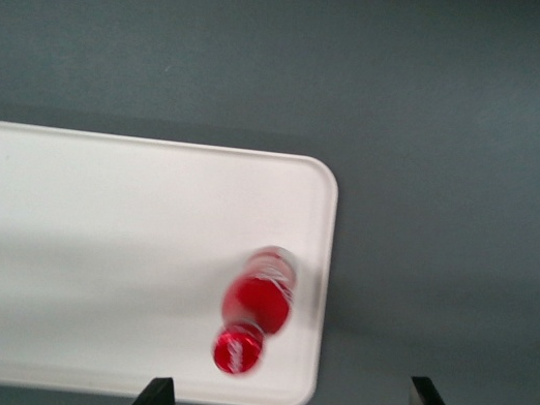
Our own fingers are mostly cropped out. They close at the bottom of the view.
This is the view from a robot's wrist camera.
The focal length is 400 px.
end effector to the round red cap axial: 8.6cm
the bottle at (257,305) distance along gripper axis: 12.7cm
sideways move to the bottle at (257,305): Left: 3.0cm
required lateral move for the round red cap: Left
